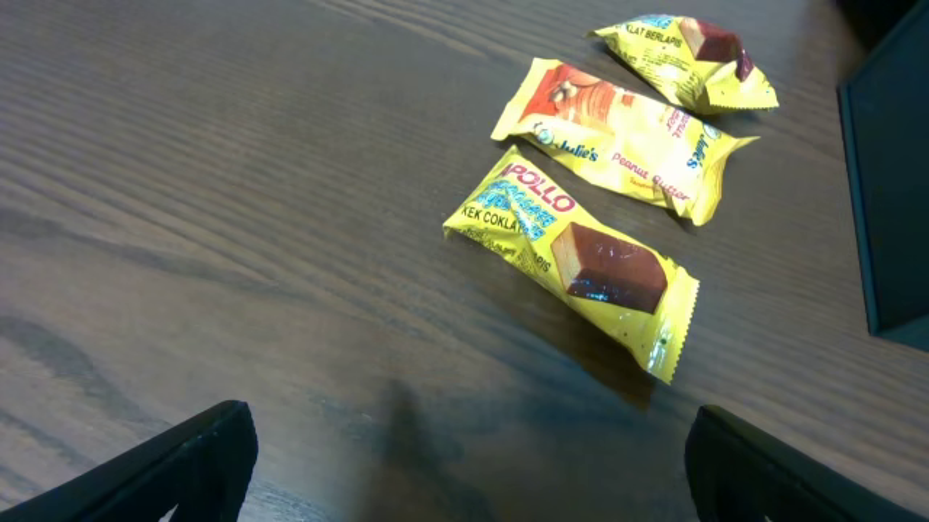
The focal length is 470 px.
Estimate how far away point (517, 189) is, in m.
0.192
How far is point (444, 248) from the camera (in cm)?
21.3
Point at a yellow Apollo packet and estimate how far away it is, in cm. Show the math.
Pixel: (617, 282)
Edges: (477, 187), (686, 331)
Size in pixels = √((686 − 477)² + (331 − 187)²) = 254 px
True size ≈ 10.4 cm
Depth = focal length × true size ÷ size in pixels = 470 × 10.4 ÷ 254 = 19.2 cm
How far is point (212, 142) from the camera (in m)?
0.232
